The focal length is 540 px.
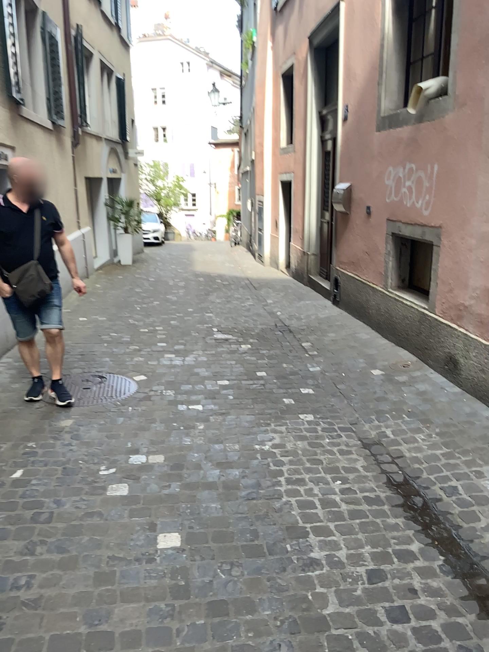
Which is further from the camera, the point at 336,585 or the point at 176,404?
the point at 176,404

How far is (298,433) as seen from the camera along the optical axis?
3.23 metres

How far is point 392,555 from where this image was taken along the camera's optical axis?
216 cm

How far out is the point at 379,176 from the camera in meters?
5.00

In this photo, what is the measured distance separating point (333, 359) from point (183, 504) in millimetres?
2354

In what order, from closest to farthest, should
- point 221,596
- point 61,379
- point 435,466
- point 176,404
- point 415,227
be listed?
point 221,596
point 435,466
point 176,404
point 61,379
point 415,227

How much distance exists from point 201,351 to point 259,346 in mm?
544

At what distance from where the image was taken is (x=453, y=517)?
2.39m

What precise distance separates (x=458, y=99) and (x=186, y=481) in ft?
9.93

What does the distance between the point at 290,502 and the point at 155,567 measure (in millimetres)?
727

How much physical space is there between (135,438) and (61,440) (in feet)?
1.34

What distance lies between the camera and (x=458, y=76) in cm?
362

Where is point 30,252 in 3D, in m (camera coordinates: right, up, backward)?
(-1.36, 0.43, -3.47)

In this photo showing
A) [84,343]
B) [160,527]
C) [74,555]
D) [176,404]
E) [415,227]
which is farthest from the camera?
[84,343]

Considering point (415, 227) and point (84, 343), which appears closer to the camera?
point (415, 227)

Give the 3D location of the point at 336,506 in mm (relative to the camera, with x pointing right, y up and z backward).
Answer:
(425, -862, -2482)

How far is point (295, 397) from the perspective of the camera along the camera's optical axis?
3775mm

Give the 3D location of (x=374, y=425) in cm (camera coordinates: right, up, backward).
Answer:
(80, -65, -331)

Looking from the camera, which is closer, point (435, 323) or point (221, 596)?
point (221, 596)

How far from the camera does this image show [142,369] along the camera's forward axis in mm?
4277

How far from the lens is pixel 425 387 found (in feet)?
12.5

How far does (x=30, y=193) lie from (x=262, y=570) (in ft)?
8.71

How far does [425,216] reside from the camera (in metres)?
4.17
